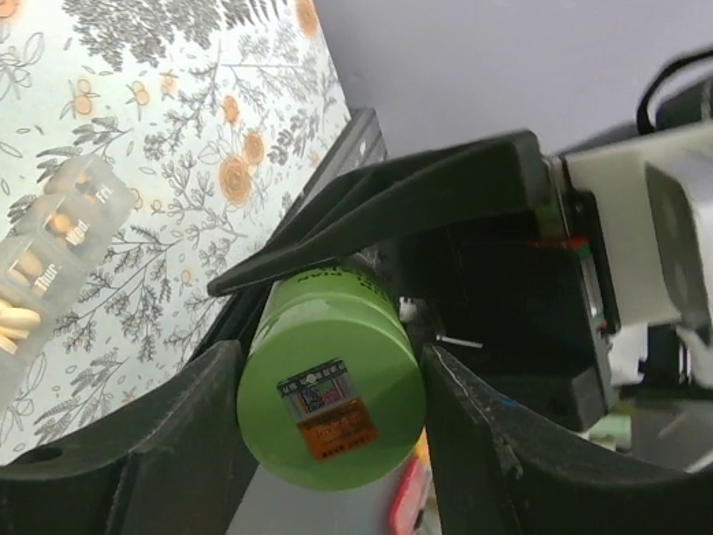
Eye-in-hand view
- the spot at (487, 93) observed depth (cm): 61.2
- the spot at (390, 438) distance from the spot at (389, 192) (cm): 7.8
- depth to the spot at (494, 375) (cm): 18.2
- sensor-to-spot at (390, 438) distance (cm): 13.7
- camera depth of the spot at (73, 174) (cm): 28.0
